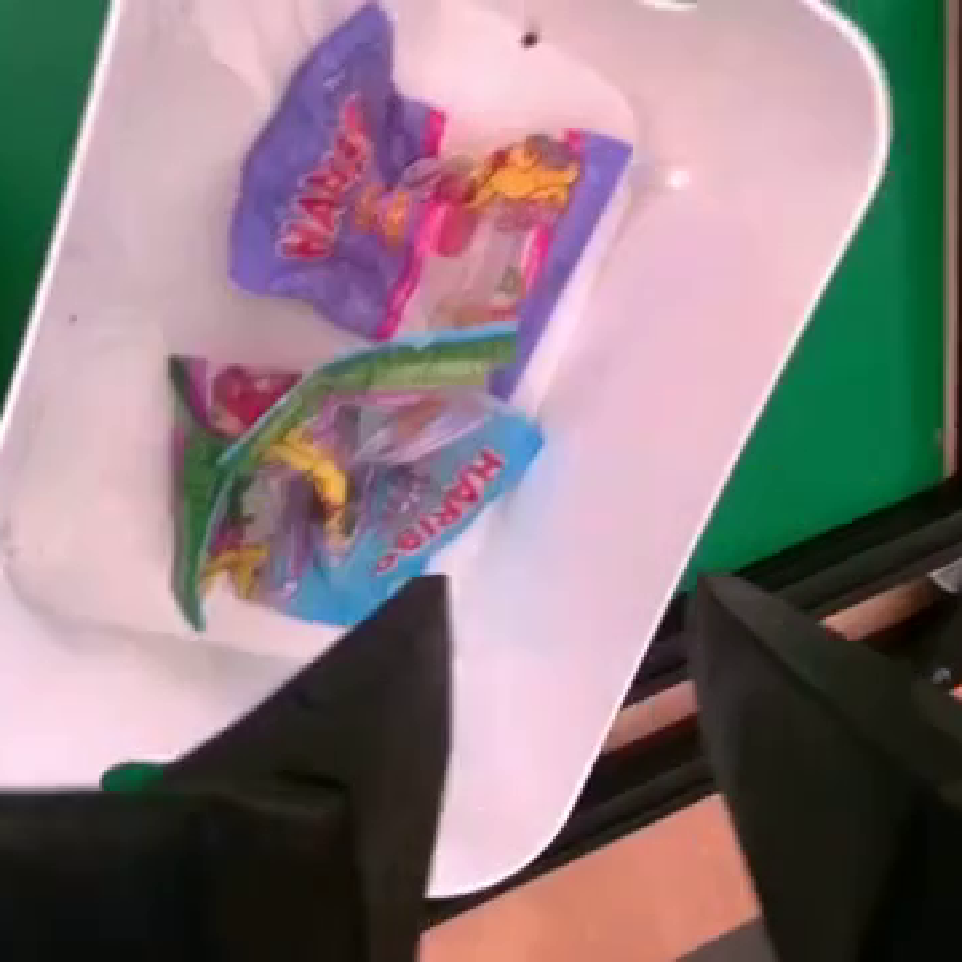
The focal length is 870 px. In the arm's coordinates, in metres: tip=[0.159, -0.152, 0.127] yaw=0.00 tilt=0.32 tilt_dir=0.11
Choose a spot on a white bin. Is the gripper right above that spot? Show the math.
White bin: pixel (698, 402)
Going straight down, the gripper lands at: (374, 410)
Gap right in the image ~ 0.063 m
Gap up in the image ~ 0.008 m
Image right, in the arm's axes = (cos(yaw), sin(yaw)) = (cos(0.00), sin(0.00)) = (1.000, 0.000)
Image up, in the arm's axes = (-sin(yaw), cos(yaw)) = (0.000, 1.000)
Move = gap right * image right + gap up * image up = 0.063 * (1.000, 0.000) + 0.008 * (0.000, 1.000) = (0.063, 0.008) m
Target = tip + move = (0.159, -0.152) + (0.063, 0.008) = (0.222, -0.144) m
Length of the move = sqrt(0.063**2 + 0.008**2) = 0.064 m
Lined up (within 0.02 m)? 0.064 >= 0.02, so no
